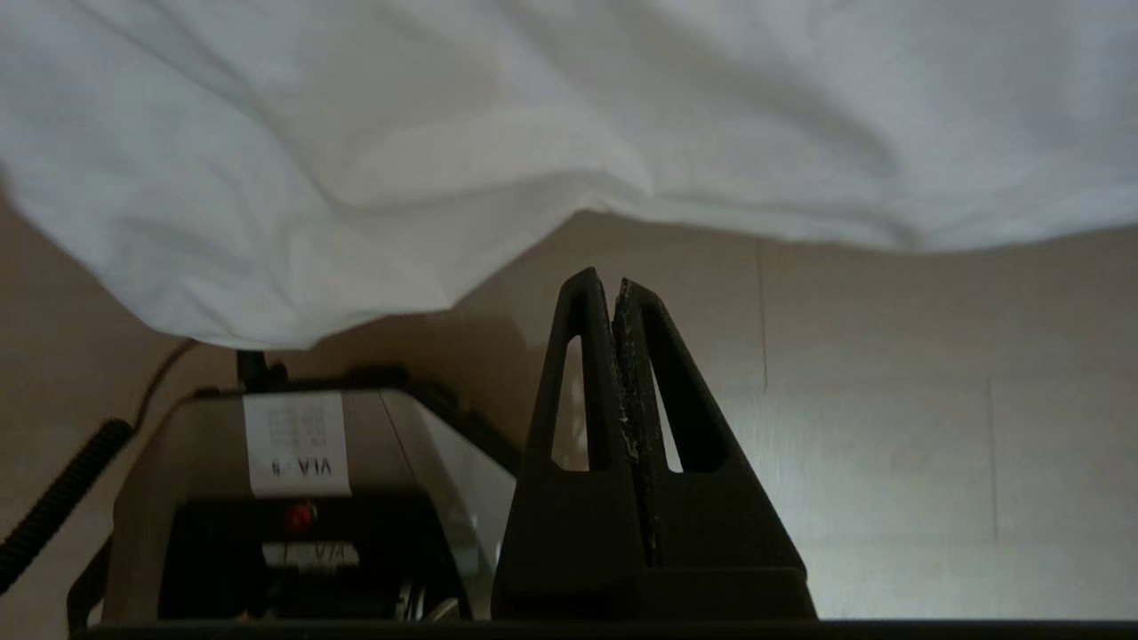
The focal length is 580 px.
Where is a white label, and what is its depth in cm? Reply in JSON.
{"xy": [294, 420], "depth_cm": 55.1}
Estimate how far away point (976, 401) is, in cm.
69.5
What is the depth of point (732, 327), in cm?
72.1
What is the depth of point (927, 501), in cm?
70.8
